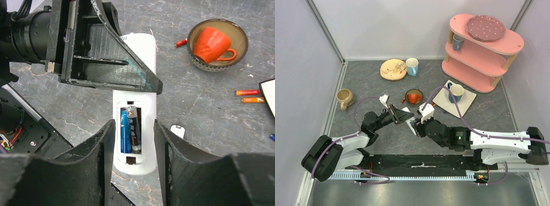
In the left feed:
the white remote control at pixel column 146, row 112 from gripper fingertips - 0.019 m
